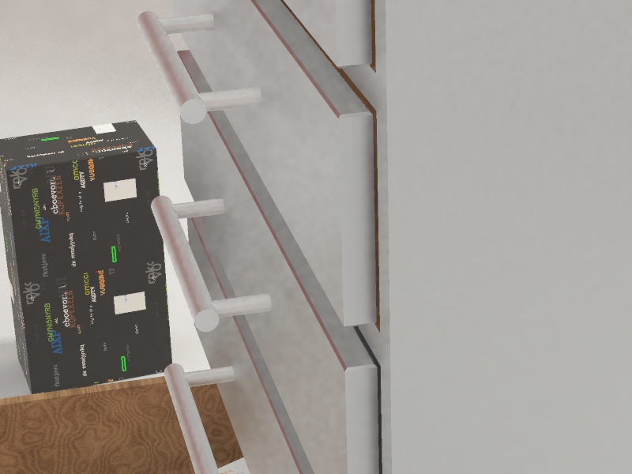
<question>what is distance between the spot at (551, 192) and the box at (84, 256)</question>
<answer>0.625 metres.</answer>
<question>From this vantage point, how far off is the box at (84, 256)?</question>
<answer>1.137 metres.</answer>
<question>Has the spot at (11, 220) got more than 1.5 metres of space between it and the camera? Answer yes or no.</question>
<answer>No.</answer>
